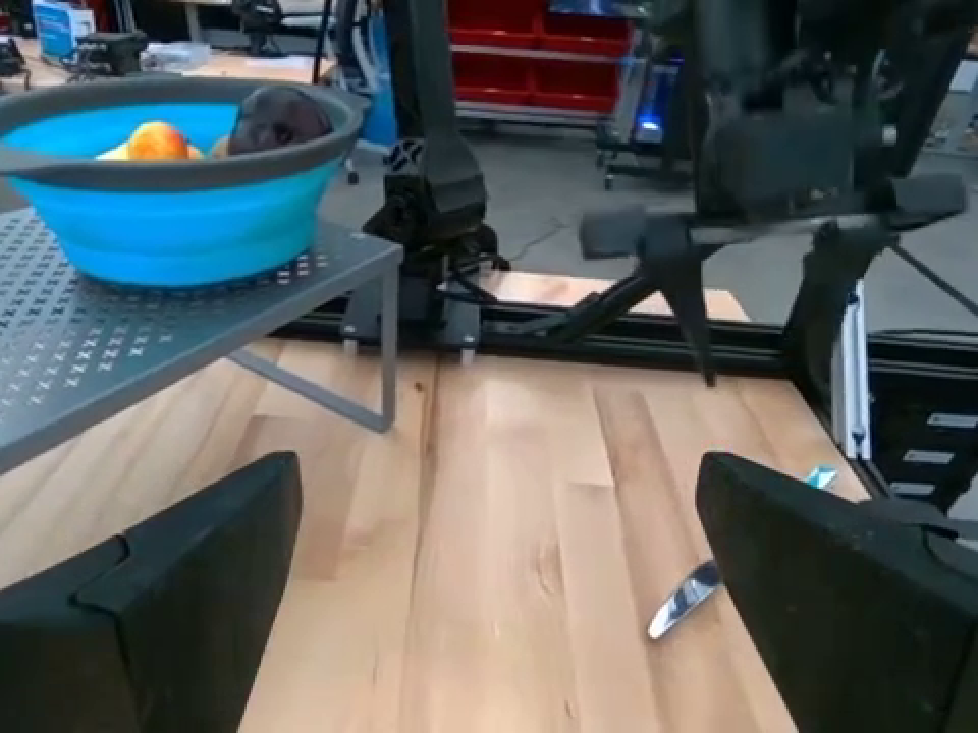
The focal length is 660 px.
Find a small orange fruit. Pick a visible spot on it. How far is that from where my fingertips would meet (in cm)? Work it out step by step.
Where the fingertips would meet: at (506, 487), depth ≈ 11.0 cm
Small orange fruit: at (157, 143), depth ≈ 34.4 cm
Ahead = object depth - fingertip depth = 34.4 - 11.0 = 23.4 cm
Right of the fingertips ≈ -16.1 cm
Down from the fingertips ≈ -13.9 cm
Distance = sqrt(ahead^2 + right^2 + down^2) = sqrt(23.4^2 + (-16.1)^2 + (-13.9)^2) = 31.6 cm
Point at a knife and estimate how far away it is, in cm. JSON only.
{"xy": [699, 583], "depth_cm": 40.3}
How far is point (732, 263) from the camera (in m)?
2.958
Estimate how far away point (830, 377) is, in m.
0.571
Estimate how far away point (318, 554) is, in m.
0.403
